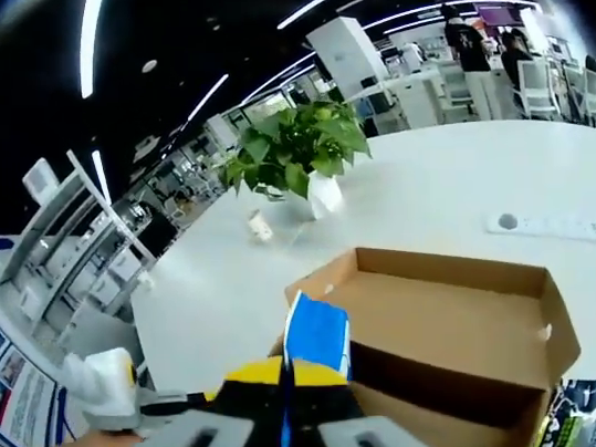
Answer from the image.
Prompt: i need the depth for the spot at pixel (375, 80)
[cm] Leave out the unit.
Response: 419.3

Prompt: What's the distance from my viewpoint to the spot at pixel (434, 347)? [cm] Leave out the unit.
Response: 16.3

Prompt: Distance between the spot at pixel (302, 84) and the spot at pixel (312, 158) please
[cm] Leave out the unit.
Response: 616.3

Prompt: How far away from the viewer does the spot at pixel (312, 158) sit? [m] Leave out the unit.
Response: 0.507

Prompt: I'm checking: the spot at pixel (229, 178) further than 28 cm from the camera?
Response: Yep.

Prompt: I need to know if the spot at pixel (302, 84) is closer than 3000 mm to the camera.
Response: Nope.

